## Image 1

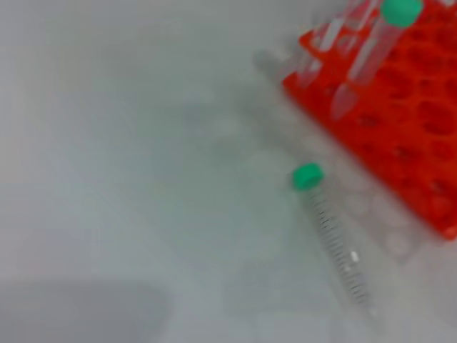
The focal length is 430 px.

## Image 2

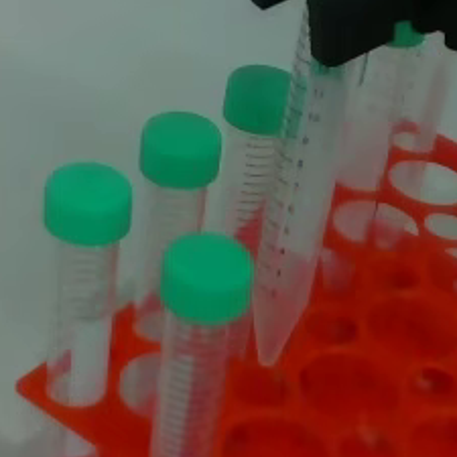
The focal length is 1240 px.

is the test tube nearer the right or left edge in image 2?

Left

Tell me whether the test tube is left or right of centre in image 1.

Right

